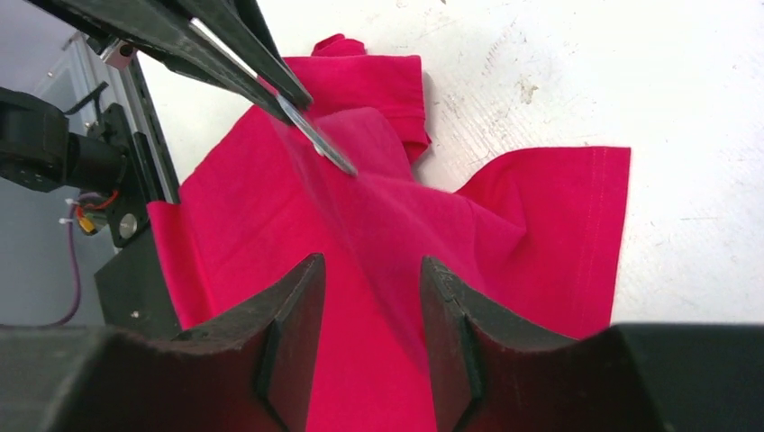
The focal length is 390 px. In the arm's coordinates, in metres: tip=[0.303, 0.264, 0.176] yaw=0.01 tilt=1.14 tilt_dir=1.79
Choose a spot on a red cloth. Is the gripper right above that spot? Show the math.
Red cloth: at (523, 231)
Where the gripper would land: (465, 282)
Gap right in the image ~ 0.045 m
Gap up in the image ~ 0.036 m
Image right, in the arm's axes = (cos(yaw), sin(yaw)) = (cos(0.01), sin(0.01)) = (1.000, 0.010)
Image up, in the arm's axes = (-sin(yaw), cos(yaw)) = (-0.010, 1.000)
Move = gap right * image right + gap up * image up = 0.045 * (1.000, 0.010) + 0.036 * (-0.010, 1.000) = (0.045, 0.036) m
New position = tip + move = (0.303, 0.264) + (0.045, 0.036) = (0.348, 0.300) m
Distance to move = sqrt(0.045**2 + 0.036**2) = 0.058 m
Lined up (within 0.02 m)? 0.058 >= 0.02, so no
